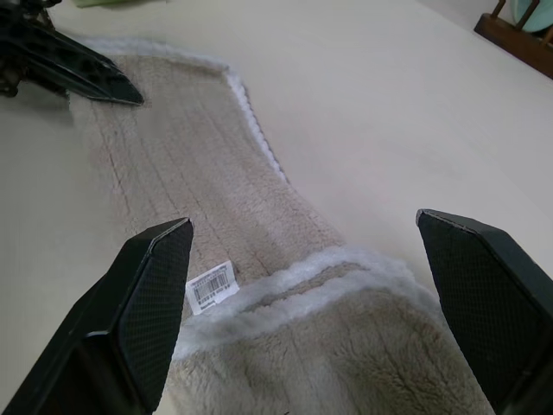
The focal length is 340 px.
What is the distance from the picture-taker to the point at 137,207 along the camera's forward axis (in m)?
0.183

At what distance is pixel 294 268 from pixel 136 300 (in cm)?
10.7

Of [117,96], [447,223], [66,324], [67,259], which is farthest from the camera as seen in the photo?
[117,96]

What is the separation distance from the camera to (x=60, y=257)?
16.8 centimetres

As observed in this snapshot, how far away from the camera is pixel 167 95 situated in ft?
0.804

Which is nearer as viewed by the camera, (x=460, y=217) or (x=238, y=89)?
(x=460, y=217)

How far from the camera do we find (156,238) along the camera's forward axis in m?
0.078

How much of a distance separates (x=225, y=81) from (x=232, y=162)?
0.294ft

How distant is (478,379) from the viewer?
0.239 feet

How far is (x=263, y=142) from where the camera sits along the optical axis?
22.9 centimetres

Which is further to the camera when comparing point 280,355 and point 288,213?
point 288,213

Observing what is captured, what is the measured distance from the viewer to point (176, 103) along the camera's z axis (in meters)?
0.241

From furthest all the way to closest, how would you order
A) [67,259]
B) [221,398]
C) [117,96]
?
[117,96] > [67,259] > [221,398]

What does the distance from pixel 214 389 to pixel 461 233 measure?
10.2 cm

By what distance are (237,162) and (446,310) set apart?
0.153 meters

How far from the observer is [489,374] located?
69 mm

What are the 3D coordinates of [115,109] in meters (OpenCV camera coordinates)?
(-0.106, -0.066, 0.229)

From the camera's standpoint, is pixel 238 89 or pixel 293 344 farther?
pixel 238 89

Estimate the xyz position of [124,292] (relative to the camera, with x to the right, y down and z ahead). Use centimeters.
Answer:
(-2.7, 1.5, 6.1)

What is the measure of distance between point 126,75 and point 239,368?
22.3 centimetres

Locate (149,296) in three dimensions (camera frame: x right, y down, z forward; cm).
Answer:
(-2.5, 1.8, 6.8)

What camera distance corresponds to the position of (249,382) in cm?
12.8

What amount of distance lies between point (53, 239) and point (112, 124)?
0.278 ft
